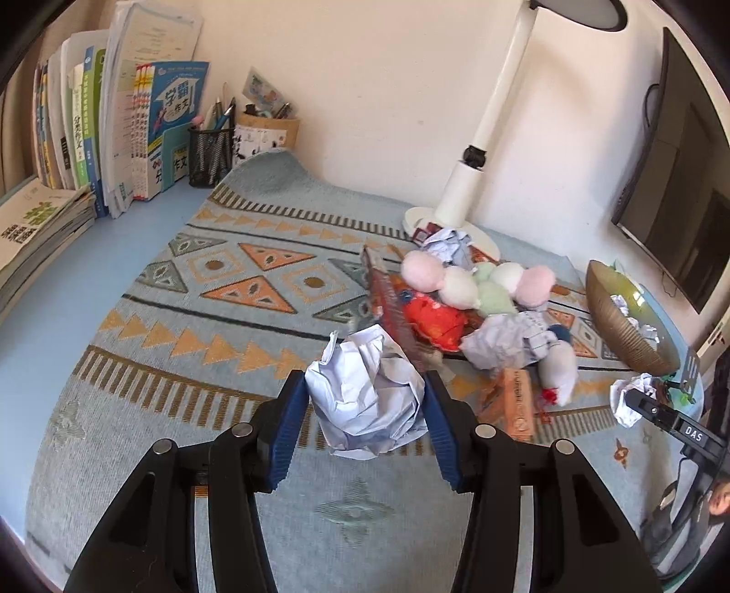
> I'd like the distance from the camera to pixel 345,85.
33.8 centimeters
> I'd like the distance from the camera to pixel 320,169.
43.4 centimeters
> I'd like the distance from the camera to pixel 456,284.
23.3 centimeters
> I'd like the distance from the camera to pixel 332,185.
44.9 centimeters
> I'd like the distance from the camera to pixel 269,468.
6.2 centimeters
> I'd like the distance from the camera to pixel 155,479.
4.6 centimeters
